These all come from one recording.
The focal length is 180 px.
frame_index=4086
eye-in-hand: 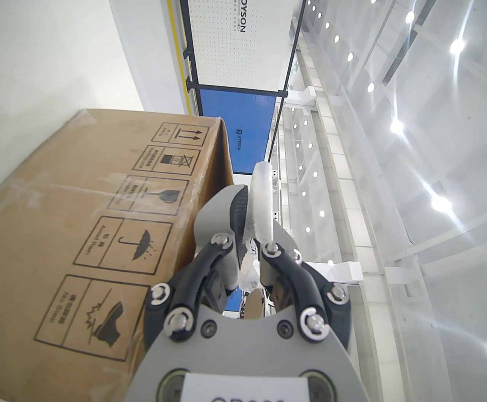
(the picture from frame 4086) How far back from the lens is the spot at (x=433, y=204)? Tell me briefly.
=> Roughly 19.5 feet from the viewpoint.
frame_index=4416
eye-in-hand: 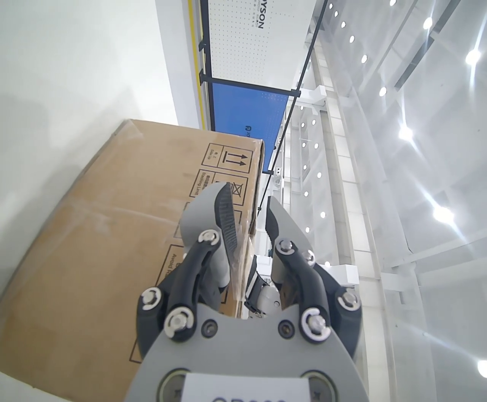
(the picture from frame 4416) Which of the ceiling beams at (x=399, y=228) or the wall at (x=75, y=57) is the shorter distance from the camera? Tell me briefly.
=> Should be the wall.
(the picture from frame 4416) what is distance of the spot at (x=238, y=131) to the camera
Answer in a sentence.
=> I'd estimate 8.7 feet.
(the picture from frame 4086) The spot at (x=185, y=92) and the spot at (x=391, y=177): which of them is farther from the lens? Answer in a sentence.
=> My answer is the spot at (x=391, y=177).
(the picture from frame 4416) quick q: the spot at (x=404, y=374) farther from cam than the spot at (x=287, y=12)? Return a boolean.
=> true
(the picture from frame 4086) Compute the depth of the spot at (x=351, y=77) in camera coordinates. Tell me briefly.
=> Roughly 30.4 feet from the viewpoint.
